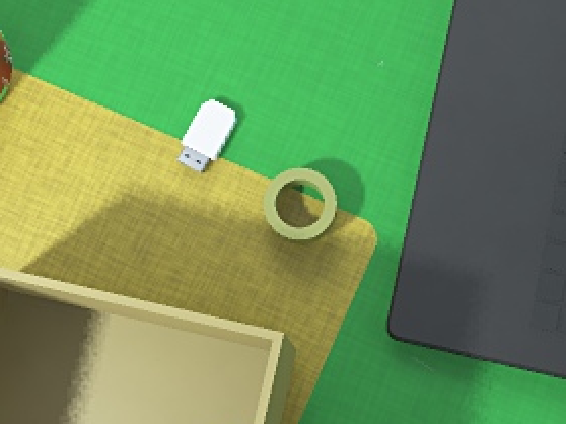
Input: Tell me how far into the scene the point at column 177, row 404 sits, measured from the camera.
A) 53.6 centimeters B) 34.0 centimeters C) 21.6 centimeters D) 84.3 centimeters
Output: D
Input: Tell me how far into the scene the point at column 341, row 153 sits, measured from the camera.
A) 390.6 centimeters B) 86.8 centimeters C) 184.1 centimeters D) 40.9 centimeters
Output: B
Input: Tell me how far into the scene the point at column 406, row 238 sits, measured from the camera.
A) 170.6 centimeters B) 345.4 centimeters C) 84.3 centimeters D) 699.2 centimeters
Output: C
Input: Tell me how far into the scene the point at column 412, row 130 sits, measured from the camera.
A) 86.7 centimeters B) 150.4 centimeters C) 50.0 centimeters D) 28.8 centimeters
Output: A
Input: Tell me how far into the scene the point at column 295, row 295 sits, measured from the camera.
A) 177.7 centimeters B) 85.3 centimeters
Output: B
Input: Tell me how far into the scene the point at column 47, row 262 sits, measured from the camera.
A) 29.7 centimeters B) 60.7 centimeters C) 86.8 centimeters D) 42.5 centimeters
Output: C
